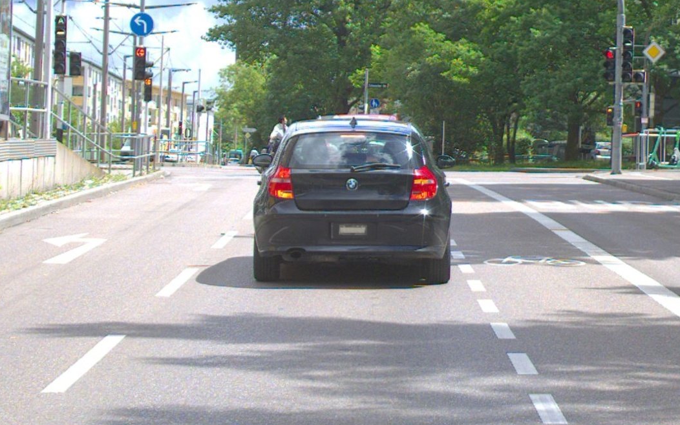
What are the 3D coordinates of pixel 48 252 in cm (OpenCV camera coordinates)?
(-297, 41, 2279)

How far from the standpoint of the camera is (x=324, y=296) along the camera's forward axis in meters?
18.0

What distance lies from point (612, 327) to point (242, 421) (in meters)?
5.48

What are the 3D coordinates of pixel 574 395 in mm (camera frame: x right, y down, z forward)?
(1258, 980, 11894)

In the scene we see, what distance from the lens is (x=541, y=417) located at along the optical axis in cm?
1105

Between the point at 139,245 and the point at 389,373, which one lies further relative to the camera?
the point at 139,245

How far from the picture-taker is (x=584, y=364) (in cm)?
1328

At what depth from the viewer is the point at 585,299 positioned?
1783 centimetres

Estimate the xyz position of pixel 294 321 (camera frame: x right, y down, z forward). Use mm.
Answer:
(-324, 769, 15785)

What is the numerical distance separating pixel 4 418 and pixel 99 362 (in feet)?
7.86

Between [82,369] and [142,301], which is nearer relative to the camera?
[82,369]

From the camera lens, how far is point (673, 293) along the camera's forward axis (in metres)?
18.5

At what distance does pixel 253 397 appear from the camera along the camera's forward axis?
11.6 metres

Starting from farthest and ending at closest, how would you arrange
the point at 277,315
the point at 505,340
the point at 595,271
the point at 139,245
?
the point at 139,245 > the point at 595,271 > the point at 277,315 > the point at 505,340

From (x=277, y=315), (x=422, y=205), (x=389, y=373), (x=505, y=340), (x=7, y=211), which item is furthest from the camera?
(x=7, y=211)

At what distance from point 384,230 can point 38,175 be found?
14361 mm

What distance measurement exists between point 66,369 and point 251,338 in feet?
6.85

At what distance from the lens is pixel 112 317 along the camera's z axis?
15994 mm

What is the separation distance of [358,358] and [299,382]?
1170 mm

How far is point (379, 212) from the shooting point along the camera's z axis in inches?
721

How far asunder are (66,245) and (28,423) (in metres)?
13.2

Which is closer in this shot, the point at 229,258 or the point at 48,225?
the point at 229,258

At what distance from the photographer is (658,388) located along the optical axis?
12.2m
